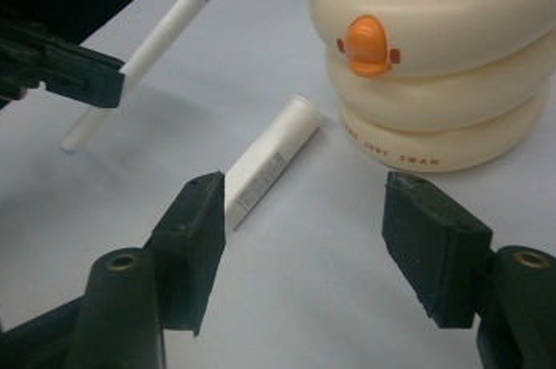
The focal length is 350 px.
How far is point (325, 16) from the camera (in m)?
0.135
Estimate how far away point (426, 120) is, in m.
0.141
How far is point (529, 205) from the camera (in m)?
0.155
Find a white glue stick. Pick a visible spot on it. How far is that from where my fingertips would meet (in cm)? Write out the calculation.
Where the fingertips would meet: pixel (301, 204), depth: about 11.2 cm
White glue stick: pixel (257, 167), depth: about 19.6 cm
Ahead = object depth - fingertip depth = 19.6 - 11.2 = 8.4 cm
Right of the fingertips: about -1.8 cm
Down from the fingertips: about -1.4 cm
Total distance = sqrt(ahead^2 + right^2 + down^2) = sqrt(8.4^2 + (-1.8)^2 + (-1.4)^2) = 8.7 cm
